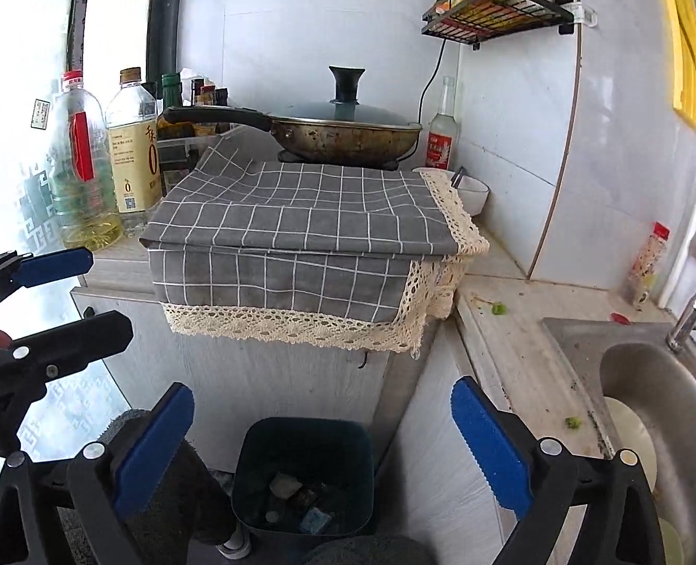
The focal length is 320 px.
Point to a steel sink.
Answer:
(656, 407)

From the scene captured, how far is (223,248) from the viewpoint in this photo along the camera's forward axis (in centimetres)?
32.5

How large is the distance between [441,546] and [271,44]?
101.3 centimetres

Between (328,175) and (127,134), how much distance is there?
0.317 meters

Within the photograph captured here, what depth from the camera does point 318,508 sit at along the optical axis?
602 millimetres

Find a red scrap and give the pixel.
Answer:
(621, 318)

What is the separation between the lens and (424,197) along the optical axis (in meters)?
0.420

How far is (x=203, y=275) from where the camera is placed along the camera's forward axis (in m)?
0.343

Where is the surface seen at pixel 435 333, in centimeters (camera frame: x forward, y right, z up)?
(44.3, 12.5, -7.2)

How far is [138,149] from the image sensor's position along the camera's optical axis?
356 mm

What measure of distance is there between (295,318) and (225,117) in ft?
1.075

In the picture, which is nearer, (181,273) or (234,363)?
(181,273)

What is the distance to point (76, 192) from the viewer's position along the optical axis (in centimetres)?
33.0

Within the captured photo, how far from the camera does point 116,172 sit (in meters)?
0.360

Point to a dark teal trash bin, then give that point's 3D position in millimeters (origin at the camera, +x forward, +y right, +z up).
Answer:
(306, 444), at (585, -79, -326)

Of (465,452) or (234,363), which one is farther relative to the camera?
(234,363)

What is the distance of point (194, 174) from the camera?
0.420 m

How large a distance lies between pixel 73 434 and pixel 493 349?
2.294 ft

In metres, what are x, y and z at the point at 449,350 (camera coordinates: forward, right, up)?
(0.387, 0.129, -0.085)

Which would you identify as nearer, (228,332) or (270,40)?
(228,332)
